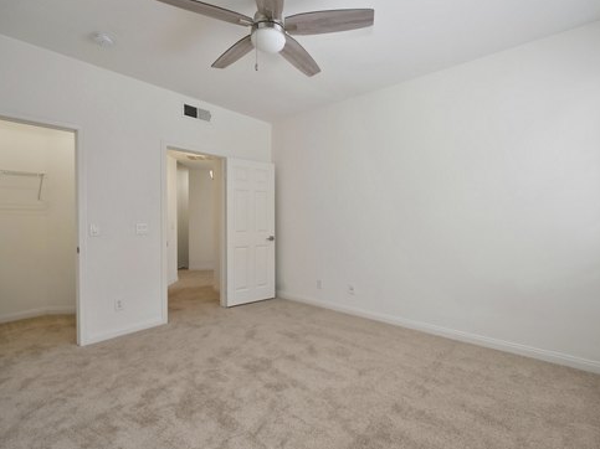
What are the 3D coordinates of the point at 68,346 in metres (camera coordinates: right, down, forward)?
(-2.20, 1.17, 2.97)

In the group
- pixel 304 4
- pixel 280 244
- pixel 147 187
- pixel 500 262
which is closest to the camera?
pixel 304 4

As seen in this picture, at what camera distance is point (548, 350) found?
2509mm

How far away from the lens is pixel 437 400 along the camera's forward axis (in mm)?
2016

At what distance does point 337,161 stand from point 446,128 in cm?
142

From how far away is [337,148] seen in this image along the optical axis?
4024mm

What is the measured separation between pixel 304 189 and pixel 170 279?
3436 millimetres

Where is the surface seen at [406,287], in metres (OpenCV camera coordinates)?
(1.23, 0.71, 3.38)

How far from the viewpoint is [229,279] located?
420 cm

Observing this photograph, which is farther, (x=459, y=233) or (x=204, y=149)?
(x=204, y=149)

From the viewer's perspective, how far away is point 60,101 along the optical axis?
289cm

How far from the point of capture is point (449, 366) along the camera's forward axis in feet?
8.12

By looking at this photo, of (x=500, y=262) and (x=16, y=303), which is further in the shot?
(x=16, y=303)

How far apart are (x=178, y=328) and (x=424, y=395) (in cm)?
262

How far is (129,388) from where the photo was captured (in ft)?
7.29

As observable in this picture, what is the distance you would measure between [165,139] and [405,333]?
138 inches

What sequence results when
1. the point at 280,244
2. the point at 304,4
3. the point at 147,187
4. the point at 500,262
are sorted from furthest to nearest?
1. the point at 280,244
2. the point at 147,187
3. the point at 500,262
4. the point at 304,4

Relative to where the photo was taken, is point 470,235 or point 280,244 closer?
point 470,235

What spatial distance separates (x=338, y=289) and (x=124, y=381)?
2536 mm

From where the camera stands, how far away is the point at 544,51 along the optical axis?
2.48 metres

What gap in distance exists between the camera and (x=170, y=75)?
3.23m

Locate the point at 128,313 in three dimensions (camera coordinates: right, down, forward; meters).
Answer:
(-1.84, 0.96, 3.33)

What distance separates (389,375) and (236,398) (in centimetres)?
117
